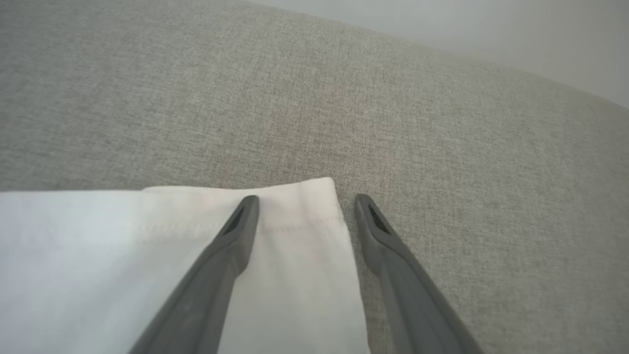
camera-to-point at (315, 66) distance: 15.6 centimeters
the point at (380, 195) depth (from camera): 12.7 centimeters
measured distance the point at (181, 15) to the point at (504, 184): 23.5 centimeters
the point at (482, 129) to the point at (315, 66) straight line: 11.5 centimeters
